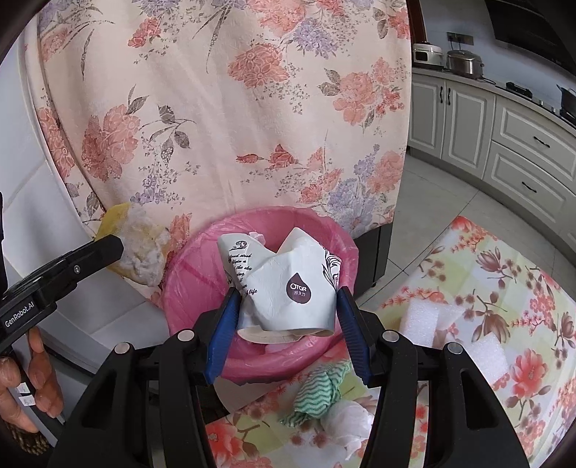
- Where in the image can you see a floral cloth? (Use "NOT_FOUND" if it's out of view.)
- column 232, row 106
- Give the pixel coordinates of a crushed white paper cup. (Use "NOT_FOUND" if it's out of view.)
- column 287, row 285
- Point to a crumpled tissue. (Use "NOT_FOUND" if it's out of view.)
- column 349, row 424
